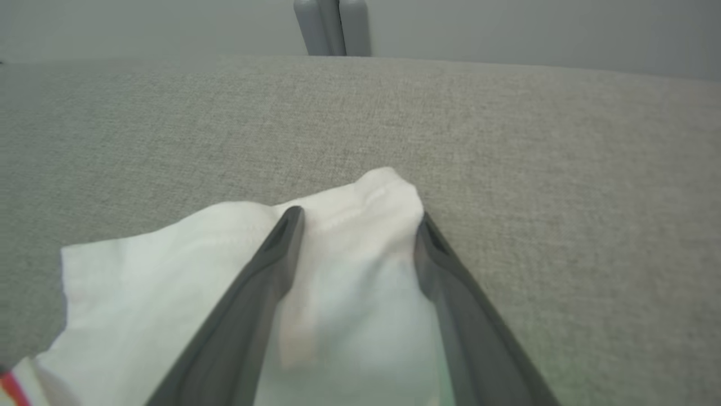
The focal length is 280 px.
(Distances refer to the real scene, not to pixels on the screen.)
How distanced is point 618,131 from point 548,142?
0.129 ft

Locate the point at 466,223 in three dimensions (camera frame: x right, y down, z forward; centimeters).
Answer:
(4.6, 0.9, 11.8)

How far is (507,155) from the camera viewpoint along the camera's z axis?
13.5cm

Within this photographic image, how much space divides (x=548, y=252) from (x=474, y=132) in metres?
0.069

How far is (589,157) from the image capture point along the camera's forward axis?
132 mm

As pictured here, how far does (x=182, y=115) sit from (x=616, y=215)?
0.233 m

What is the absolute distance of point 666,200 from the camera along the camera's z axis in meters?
0.119

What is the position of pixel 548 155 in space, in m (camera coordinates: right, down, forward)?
(0.093, -0.023, 0.134)

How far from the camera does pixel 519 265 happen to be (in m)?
0.108

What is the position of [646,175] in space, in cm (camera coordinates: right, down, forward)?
(13.7, -1.3, 12.5)

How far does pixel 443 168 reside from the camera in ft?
0.438

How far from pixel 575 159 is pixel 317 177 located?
0.126 metres

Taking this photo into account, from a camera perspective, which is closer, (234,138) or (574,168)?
(574,168)

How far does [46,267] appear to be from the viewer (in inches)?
4.87

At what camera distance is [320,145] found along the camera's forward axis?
0.147 metres

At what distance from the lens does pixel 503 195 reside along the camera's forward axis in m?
0.124

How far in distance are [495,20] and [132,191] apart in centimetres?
42.4

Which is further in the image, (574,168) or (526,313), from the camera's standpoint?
(574,168)

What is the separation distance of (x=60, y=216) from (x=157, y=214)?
5.7 centimetres

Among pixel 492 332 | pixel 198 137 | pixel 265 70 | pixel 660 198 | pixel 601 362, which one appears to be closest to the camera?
pixel 492 332

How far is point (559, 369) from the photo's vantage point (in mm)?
91

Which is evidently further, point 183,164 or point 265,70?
point 265,70

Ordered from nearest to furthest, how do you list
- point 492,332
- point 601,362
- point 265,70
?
1. point 492,332
2. point 601,362
3. point 265,70
